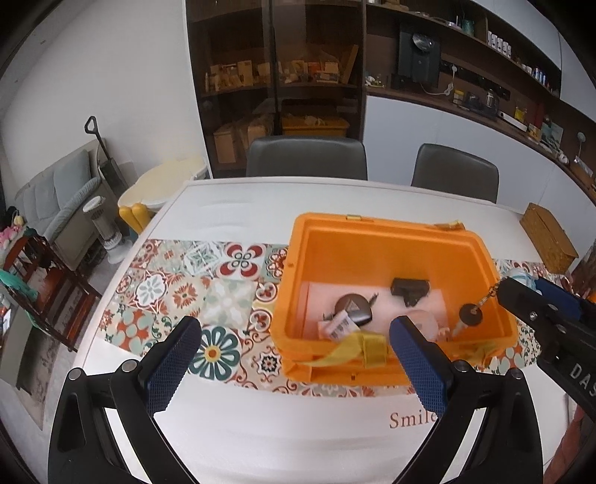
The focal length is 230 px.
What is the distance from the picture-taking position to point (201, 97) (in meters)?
0.937

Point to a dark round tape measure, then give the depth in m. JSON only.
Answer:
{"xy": [352, 311], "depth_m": 0.323}

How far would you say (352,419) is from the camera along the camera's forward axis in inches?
9.74

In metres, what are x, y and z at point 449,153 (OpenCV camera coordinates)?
(0.523, -0.341, 0.596)

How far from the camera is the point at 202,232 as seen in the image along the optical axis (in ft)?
1.716

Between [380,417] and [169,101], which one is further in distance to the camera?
[169,101]

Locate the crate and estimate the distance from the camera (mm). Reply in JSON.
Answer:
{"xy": [391, 223], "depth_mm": 299}

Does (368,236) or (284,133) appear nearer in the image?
(368,236)

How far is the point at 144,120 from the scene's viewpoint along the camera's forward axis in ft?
4.023

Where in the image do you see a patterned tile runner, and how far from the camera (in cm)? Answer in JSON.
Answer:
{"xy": [186, 290], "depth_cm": 40.6}

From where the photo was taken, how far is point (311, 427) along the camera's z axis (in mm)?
243

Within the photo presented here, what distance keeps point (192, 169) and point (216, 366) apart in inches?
55.55

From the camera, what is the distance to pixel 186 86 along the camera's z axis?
1080 mm

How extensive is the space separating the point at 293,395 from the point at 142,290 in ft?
1.206

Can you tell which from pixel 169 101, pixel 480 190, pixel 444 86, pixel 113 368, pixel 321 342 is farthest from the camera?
pixel 169 101

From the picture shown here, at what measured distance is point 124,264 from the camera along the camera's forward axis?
17.91 inches

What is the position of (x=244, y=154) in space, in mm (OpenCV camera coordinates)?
(-312, -603, 1279)

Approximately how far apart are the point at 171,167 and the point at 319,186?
134.1 centimetres

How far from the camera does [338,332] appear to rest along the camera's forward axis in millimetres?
292

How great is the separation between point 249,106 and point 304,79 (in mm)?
380
